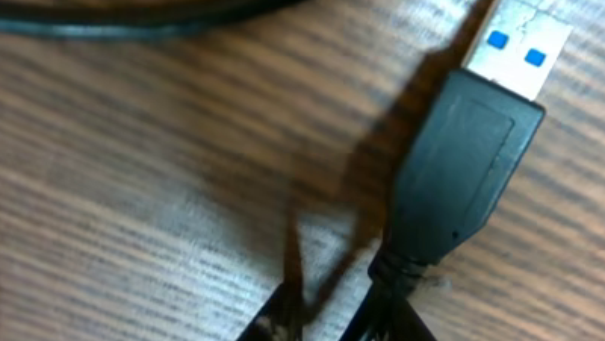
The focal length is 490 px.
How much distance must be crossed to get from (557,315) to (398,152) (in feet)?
0.17

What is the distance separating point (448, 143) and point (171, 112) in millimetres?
46

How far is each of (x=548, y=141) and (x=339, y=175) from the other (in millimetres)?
36

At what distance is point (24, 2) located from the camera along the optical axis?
0.08 metres

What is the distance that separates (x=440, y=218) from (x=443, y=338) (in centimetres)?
3.7

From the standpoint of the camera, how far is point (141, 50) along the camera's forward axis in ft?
0.26

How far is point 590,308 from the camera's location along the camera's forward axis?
0.316 ft

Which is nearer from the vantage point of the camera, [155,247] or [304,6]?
[304,6]

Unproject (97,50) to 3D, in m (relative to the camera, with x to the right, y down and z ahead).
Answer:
(-0.032, -0.019, 0.080)

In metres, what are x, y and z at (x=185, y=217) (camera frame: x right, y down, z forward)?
(-0.021, 0.008, 0.093)

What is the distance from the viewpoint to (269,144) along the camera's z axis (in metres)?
0.09

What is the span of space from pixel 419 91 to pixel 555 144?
26mm

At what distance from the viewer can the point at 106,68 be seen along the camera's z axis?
81 millimetres

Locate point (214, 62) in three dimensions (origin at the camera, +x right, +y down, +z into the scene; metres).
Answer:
(-0.014, -0.017, 0.079)

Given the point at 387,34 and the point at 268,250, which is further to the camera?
the point at 268,250

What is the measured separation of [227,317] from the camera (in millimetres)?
104

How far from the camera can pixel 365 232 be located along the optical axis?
9.2 centimetres

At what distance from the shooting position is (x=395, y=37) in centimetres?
7.5

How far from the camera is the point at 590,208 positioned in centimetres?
8.6

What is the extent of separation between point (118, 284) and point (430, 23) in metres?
0.08

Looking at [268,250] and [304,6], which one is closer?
[304,6]
